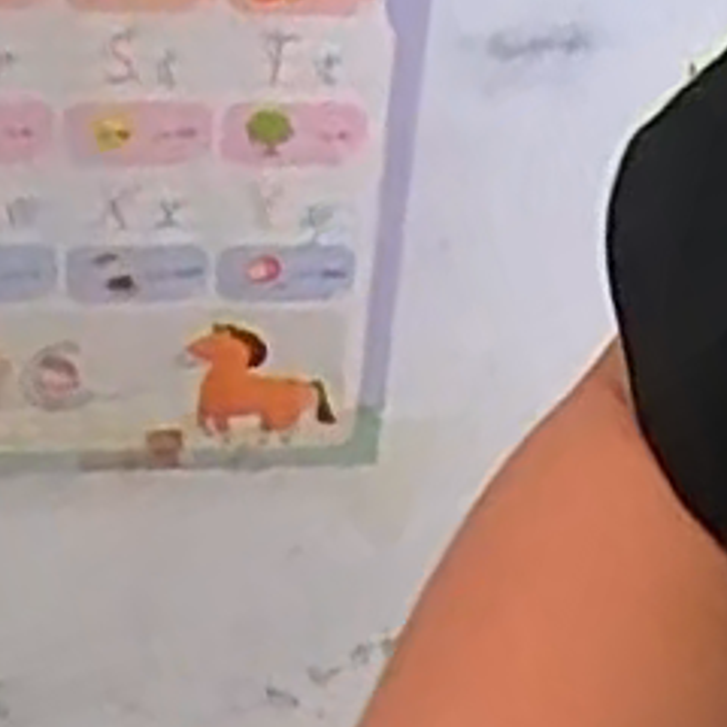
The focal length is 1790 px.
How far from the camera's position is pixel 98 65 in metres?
0.730

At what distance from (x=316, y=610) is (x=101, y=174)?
0.274 m

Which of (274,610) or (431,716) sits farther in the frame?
(274,610)

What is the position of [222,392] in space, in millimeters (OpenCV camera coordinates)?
(-66, 13, 838)

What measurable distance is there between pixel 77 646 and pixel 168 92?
312 mm

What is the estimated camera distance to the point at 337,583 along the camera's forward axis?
0.906 m

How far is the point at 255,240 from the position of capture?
795 millimetres

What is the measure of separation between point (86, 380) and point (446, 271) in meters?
0.172

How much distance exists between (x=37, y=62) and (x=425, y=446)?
271 millimetres

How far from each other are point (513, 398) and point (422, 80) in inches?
6.92

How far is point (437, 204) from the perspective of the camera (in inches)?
31.32

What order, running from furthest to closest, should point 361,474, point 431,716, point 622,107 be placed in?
point 361,474
point 622,107
point 431,716

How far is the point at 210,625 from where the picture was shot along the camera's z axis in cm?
91.8

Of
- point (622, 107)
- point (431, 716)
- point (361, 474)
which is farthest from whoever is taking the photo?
point (361, 474)

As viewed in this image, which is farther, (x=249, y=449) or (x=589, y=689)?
(x=249, y=449)

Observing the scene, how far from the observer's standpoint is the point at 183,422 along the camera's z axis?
843 mm

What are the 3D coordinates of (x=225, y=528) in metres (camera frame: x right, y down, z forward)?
(-0.067, 0.080, 0.878)

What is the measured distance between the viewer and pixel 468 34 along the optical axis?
745 millimetres

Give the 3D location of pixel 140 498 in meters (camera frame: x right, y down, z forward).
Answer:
(-0.106, 0.064, 0.860)

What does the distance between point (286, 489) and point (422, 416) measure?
7.5 centimetres

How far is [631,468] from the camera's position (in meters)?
0.403

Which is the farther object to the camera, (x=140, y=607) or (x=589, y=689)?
(x=140, y=607)

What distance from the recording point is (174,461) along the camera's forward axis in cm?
85.3
